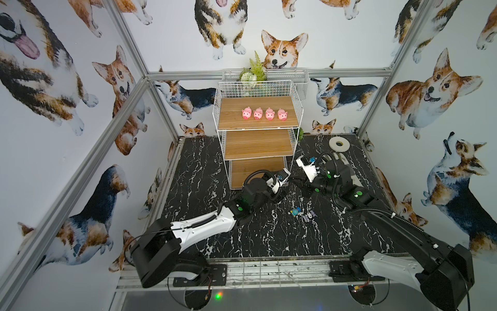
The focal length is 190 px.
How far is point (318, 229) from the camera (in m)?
0.868
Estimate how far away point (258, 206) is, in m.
0.638
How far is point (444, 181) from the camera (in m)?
0.717
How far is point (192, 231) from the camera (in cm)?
47.5
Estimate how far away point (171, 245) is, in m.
0.420
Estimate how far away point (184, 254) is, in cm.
57.7
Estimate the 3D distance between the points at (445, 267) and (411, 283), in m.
0.144
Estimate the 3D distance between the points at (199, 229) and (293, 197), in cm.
57.7
